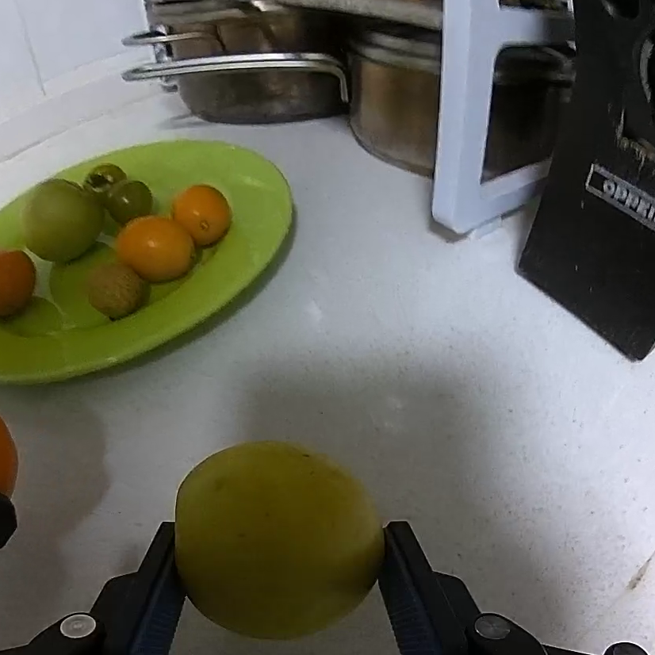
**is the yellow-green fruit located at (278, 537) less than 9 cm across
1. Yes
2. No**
1

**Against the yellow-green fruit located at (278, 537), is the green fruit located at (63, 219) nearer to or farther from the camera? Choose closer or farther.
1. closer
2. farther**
2

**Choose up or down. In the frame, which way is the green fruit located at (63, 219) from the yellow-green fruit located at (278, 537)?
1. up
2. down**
1

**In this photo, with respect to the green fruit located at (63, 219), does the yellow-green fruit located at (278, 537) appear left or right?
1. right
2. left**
1

